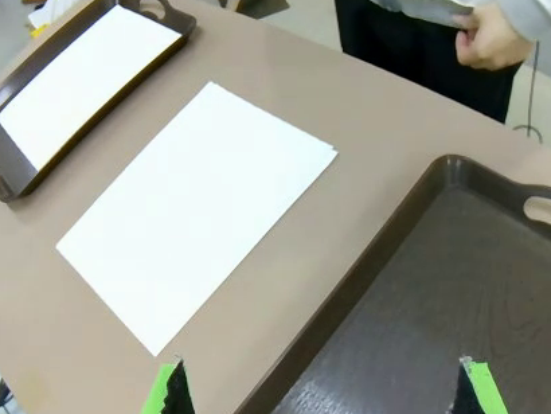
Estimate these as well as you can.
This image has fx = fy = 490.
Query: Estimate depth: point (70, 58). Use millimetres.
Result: Approx. 764 millimetres
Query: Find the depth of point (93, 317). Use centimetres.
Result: Approx. 50.8 centimetres
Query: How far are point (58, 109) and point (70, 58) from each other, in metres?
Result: Approx. 0.123 metres
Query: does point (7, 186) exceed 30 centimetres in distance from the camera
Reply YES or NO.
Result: YES
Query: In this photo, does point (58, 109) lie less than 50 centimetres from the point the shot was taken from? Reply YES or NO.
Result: NO
